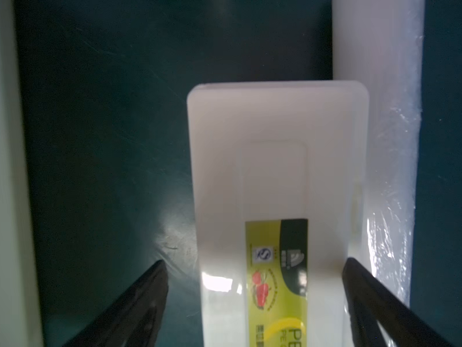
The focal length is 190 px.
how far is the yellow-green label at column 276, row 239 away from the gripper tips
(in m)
approximately 0.02 meters

